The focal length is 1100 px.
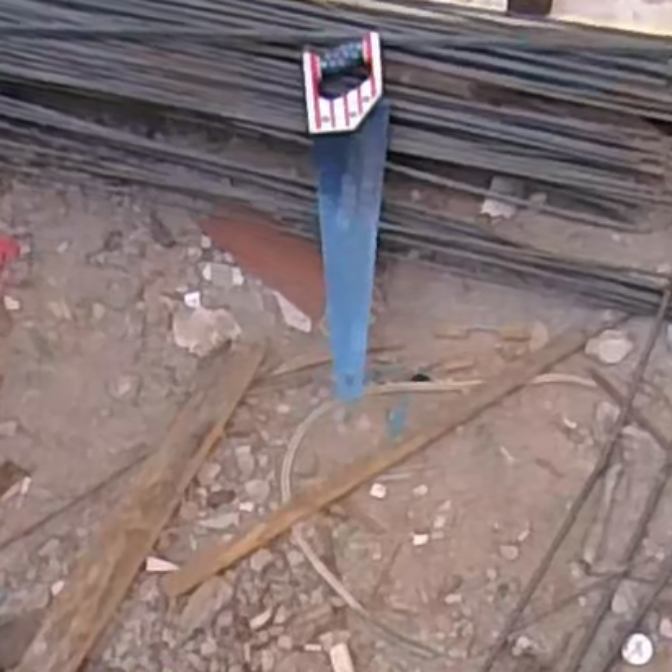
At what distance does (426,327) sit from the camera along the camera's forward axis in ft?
5.421

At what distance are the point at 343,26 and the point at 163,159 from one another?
14.34 inches

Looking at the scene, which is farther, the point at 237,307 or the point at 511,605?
the point at 237,307

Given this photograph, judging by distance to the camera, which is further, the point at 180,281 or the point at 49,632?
the point at 180,281

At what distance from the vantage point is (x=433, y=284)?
1.676 metres

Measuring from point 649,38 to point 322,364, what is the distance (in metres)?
0.746

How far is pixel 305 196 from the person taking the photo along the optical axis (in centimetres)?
175.9

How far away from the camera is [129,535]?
153.5 cm

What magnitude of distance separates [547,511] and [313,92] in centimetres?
70.7

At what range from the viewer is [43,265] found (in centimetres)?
176.4

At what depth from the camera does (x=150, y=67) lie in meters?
1.762

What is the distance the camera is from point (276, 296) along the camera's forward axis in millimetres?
1695

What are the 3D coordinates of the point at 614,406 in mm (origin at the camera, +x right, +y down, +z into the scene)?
(399, 102, 1551)

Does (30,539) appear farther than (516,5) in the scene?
No

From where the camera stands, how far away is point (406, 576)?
1.512 meters

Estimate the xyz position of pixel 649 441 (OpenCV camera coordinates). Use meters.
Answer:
(0.450, 0.151, 1.544)

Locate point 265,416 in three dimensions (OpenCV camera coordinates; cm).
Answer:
(-10.3, 11.9, 162.9)

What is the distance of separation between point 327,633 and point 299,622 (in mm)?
41

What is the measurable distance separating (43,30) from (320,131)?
0.512 meters

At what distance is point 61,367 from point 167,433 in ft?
0.658

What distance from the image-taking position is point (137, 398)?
1.660 m
